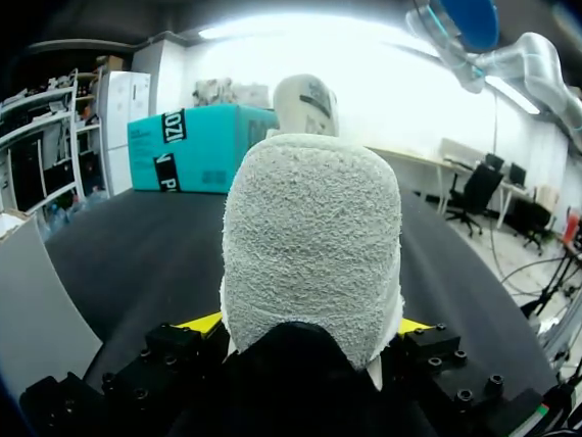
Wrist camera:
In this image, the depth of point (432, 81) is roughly 2.26 m.
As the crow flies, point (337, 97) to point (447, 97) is 1.80 m.
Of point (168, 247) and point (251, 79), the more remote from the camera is point (251, 79).
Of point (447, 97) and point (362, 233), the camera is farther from point (447, 97).
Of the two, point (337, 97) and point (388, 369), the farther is point (337, 97).
